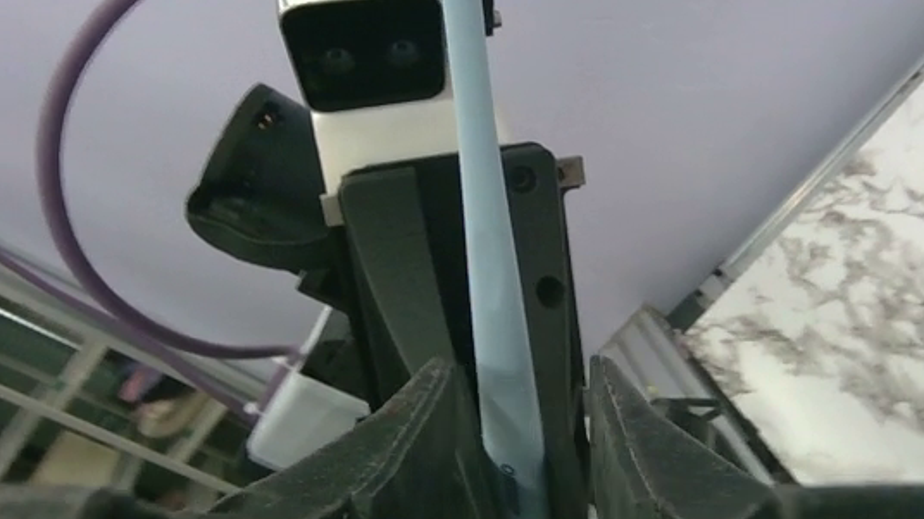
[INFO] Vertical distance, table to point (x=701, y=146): 3.4 inches
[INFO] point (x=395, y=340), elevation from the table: 14.5 inches
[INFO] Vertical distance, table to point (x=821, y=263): 0.0 inches
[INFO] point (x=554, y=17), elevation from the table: 11.0 inches
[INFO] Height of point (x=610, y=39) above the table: 9.0 inches
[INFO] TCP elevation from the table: 13.9 inches
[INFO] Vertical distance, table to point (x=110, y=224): 18.3 inches
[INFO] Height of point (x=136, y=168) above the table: 18.6 inches
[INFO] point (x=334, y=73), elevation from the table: 16.4 inches
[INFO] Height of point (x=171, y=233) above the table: 16.6 inches
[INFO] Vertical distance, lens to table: 16.8 inches
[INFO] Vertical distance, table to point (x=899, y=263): 0.0 inches
